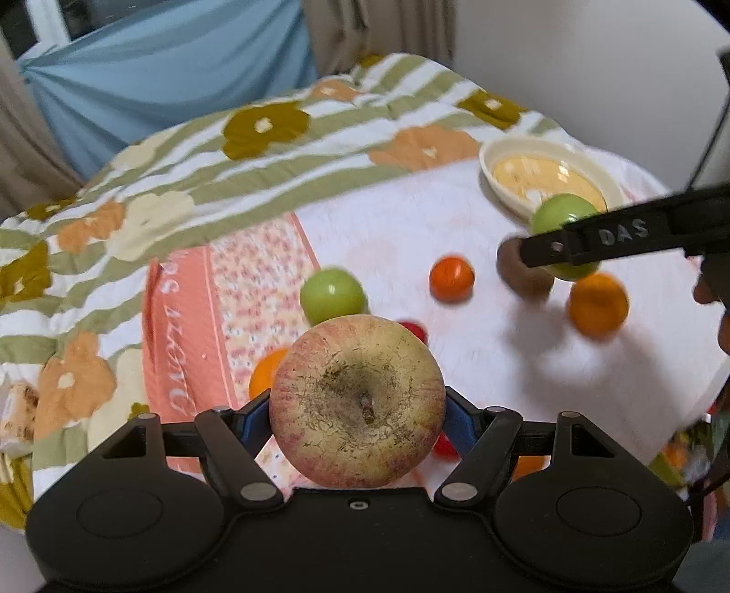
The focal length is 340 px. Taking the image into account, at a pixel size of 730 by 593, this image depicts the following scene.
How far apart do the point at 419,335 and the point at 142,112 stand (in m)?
1.48

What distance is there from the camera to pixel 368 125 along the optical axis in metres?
0.79

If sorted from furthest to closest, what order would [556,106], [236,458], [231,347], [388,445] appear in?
[556,106], [231,347], [388,445], [236,458]

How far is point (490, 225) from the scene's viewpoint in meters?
0.34

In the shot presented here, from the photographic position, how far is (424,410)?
0.11 m

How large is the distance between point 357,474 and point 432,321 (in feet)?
0.64

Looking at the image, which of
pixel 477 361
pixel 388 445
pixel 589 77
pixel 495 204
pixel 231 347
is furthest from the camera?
pixel 589 77

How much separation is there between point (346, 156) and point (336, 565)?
0.82 meters

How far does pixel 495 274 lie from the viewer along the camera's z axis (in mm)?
304

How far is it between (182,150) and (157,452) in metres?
1.07

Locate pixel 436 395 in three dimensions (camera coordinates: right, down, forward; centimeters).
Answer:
(2.8, 2.8, 11.8)

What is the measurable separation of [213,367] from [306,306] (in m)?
0.10

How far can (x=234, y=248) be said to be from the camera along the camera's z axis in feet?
1.17

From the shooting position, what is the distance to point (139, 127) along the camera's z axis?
1041 mm

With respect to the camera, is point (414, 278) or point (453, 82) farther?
point (453, 82)

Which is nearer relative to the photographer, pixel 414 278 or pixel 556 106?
pixel 414 278

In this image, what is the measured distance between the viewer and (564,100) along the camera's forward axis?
0.84m

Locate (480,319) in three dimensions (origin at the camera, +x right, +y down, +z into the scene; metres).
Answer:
(0.104, 0.002, 0.280)

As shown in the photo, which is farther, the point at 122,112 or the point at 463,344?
the point at 122,112

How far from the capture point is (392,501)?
60mm

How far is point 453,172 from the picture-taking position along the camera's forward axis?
0.40m

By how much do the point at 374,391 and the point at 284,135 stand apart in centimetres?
87.7

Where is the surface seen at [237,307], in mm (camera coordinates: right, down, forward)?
(-118, -9, 313)
